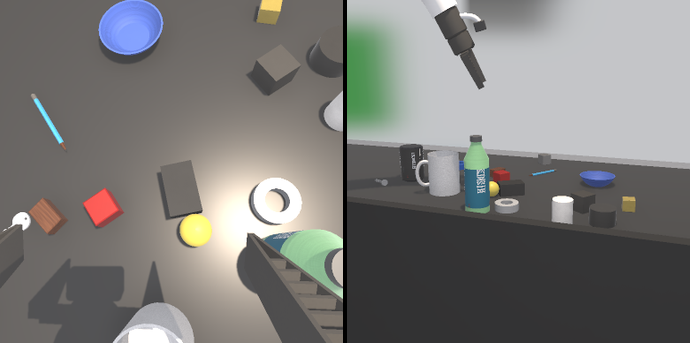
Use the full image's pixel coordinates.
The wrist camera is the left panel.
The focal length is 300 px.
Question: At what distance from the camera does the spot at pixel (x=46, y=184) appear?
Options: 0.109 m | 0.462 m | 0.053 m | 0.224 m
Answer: 0.462 m

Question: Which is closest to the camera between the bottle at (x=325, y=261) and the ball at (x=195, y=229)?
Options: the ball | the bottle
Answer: the bottle

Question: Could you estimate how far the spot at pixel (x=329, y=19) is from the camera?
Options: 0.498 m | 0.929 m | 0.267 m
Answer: 0.498 m

